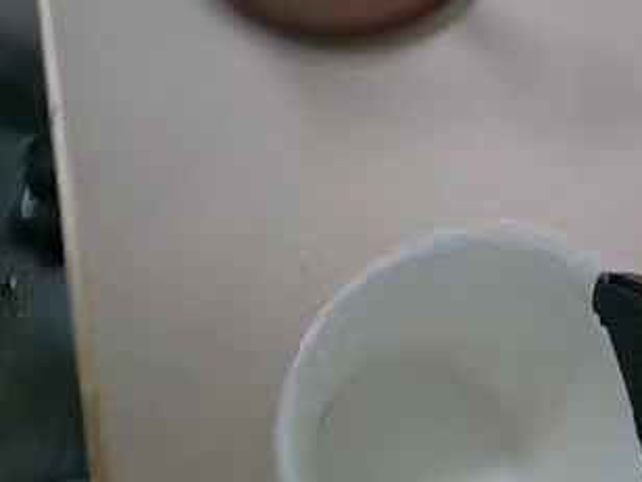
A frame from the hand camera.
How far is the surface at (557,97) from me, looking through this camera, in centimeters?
24.8 centimeters
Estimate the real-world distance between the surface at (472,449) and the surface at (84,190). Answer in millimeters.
128 millimeters
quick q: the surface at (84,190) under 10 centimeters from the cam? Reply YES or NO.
NO
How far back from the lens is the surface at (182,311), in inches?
8.9 inches
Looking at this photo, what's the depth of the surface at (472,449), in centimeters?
21.8 centimeters
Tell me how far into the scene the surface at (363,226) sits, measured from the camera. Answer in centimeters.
23.5 centimeters
